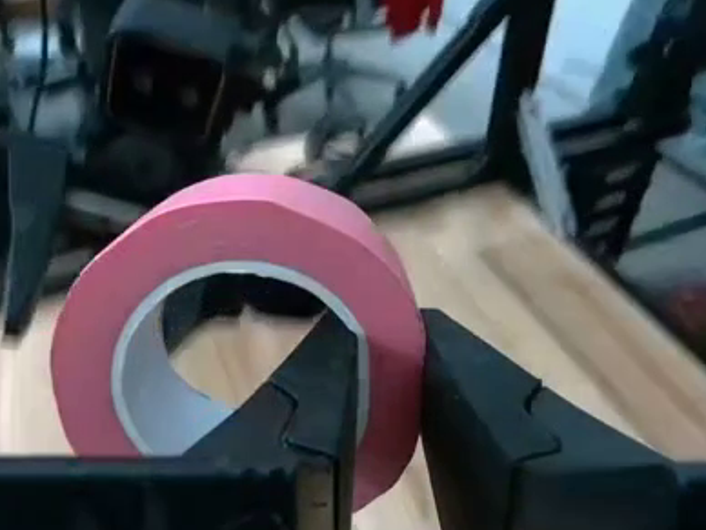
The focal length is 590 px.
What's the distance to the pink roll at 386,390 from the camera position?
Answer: approximately 94 mm
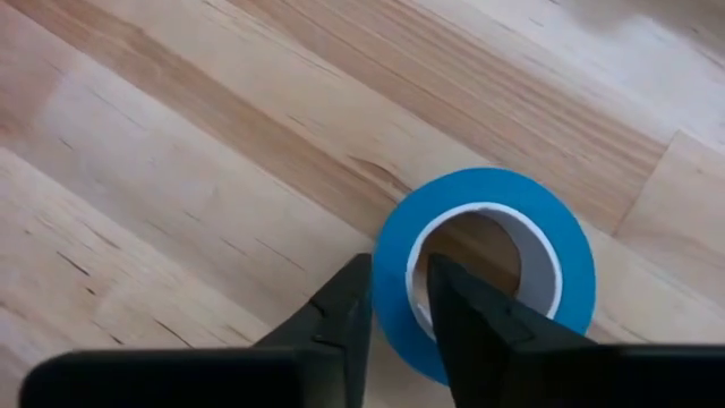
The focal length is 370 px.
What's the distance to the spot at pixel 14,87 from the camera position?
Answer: approximately 131 mm
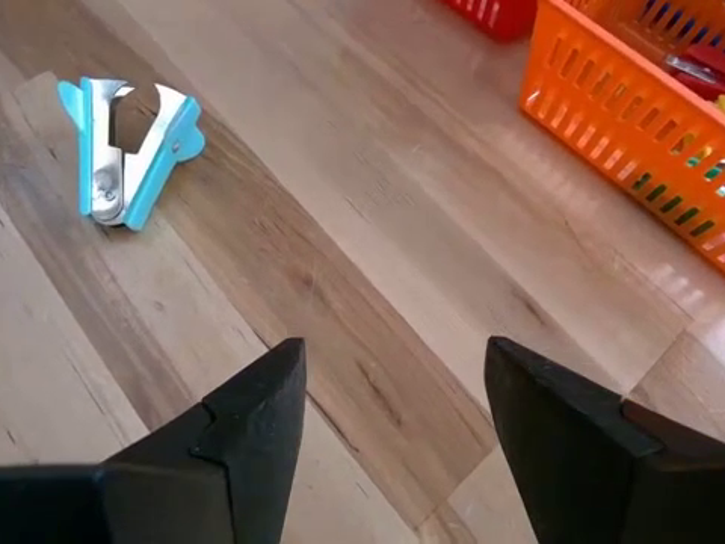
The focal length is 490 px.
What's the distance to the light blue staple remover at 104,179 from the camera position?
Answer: approximately 172 mm
